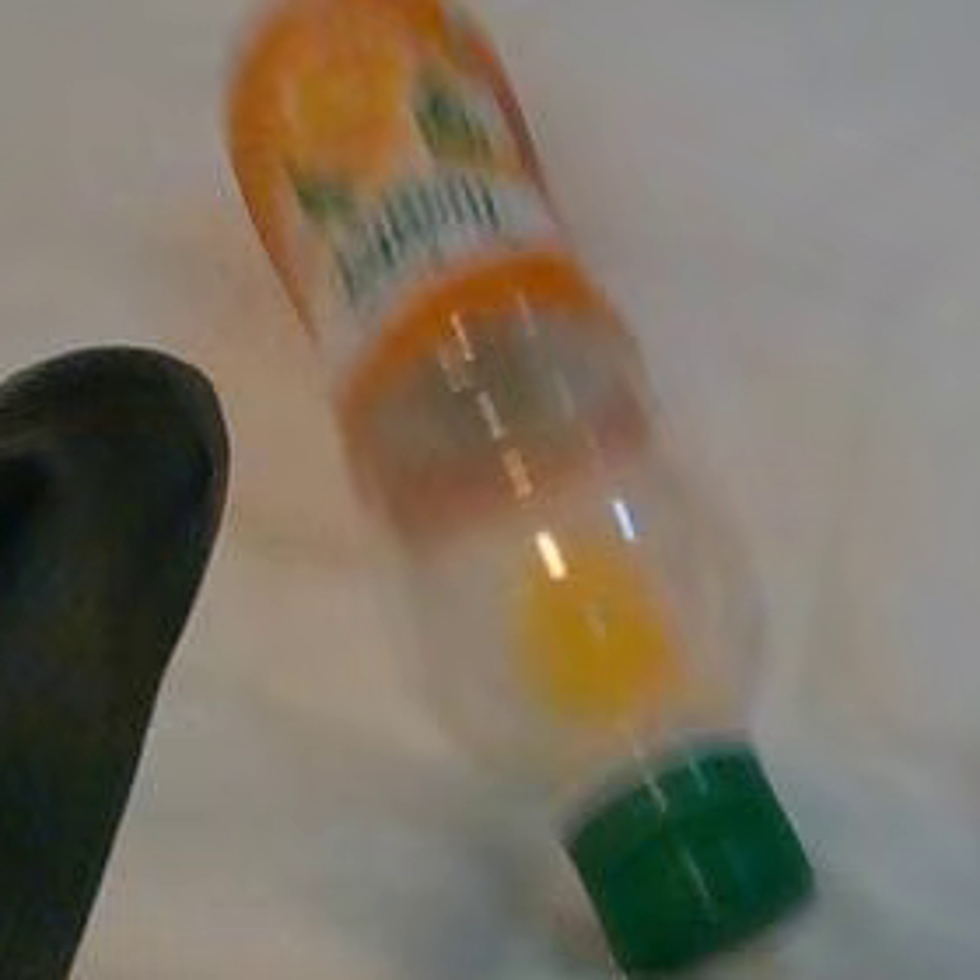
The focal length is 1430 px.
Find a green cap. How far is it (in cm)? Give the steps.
Position in the image: (694, 866)
Endpoints: (592, 905), (783, 810)
Size in the image = sqrt((783 - 592)^2 + (905 - 810)^2) = 213 px
Physical size: about 3.0 cm
Distance = focal length * physical size / size in the image = 1430 * 3.0 / 213 = 20.1 cm
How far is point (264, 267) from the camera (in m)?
0.290
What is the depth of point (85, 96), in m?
0.338
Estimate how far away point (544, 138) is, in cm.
30.1
